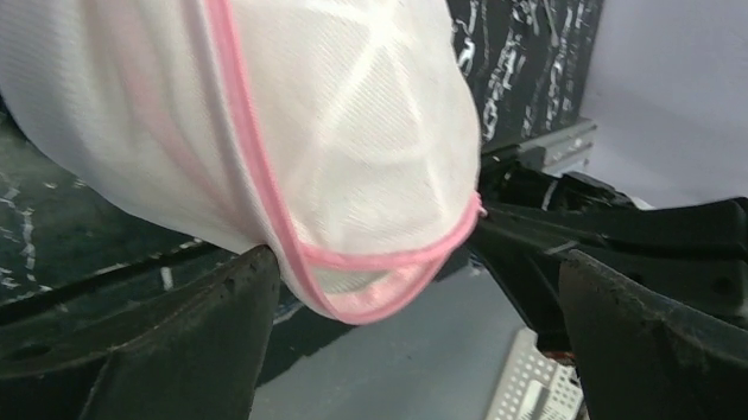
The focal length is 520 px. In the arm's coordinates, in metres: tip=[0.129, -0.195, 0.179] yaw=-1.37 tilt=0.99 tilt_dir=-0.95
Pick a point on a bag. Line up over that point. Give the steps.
Bag: pixel (215, 36)
Going straight down, the gripper lands at: (346, 222)
Offset right in the picture ≈ -0.019 m
Offset up in the picture ≈ 0.058 m
Picture right, in the arm's axes = (cos(yaw), sin(yaw)) = (cos(-1.37), sin(-1.37)) = (0.199, -0.980)
Picture up, in the arm's axes = (-sin(yaw), cos(yaw)) = (0.980, 0.199)
Move = offset right × picture right + offset up × picture up = -0.019 × (0.199, -0.980) + 0.058 × (0.980, 0.199) = (0.053, 0.030) m
Goal = tip + move = (0.129, -0.195) + (0.053, 0.030) = (0.182, -0.165) m
Length of the move = √(0.053² + 0.030²) = 0.061 m
Lined up before the move (within 0.02 m)? 0.061 ≥ 0.02, so no
